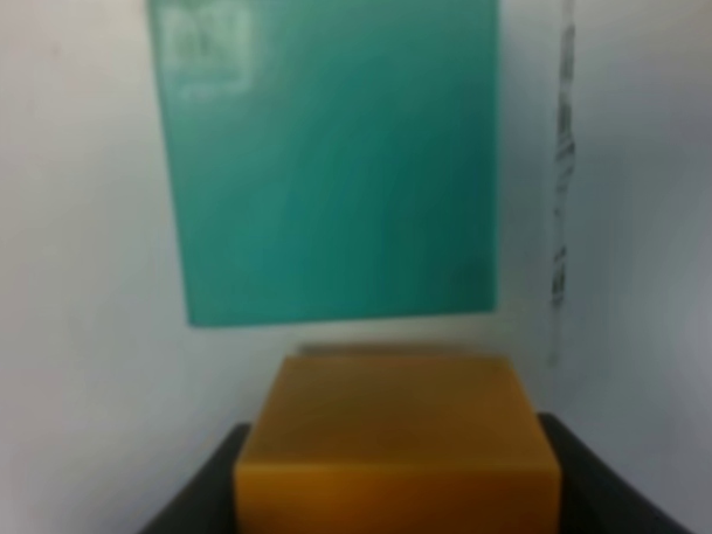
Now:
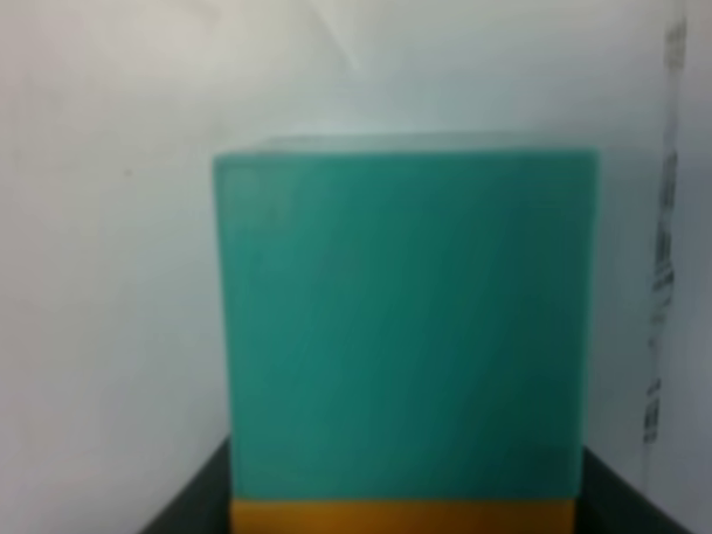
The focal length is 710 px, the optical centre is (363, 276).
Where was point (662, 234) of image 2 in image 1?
[563, 105]
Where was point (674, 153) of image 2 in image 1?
[571, 26]
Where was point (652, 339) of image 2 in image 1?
[557, 208]
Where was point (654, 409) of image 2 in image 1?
[560, 275]
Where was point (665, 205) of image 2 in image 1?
[565, 76]
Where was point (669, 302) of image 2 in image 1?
[571, 171]
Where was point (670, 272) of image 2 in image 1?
[571, 143]
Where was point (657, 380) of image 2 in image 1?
[562, 248]
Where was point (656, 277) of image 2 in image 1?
[558, 147]
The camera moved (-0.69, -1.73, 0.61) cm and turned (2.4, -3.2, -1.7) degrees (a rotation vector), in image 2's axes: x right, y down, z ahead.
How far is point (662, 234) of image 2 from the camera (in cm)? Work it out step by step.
Same point in image 1: (563, 105)
Lens distortion: small
Corrected for the turn = (563, 105) rotated by (-2.4, 3.2, 1.7) degrees = (609, 140)
Disparity in y = 140 - 234 = -94 px
Pixels from centre = 140 - 276 = -136 px
Depth = (focal length * move down - pixels from centre * move ahead) / disparity = (710 * (-1.73) - (-136) * 0.61) / (-94) = (-1228.3 - (-82.96)) / (-94) = -1145.34 / (-94) = 12.2 cm
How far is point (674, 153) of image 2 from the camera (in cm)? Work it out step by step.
Same point in image 1: (571, 26)
Lens distortion: small
Corrected for the turn = (571, 26) rotated by (-2.4, 3.2, 1.7) degrees = (619, 62)
Disparity in y = 62 - 153 = -91 px
Pixels from centre = 62 - 276 = -214 px
Depth = (focal length * move down - pixels from centre * move ahead) / disparity = (710 * (-1.73) - (-214) * 0.61) / (-91) = (-1228.3 - (-130.54)) / (-91) = -1097.76 / (-91) = 12.1 cm
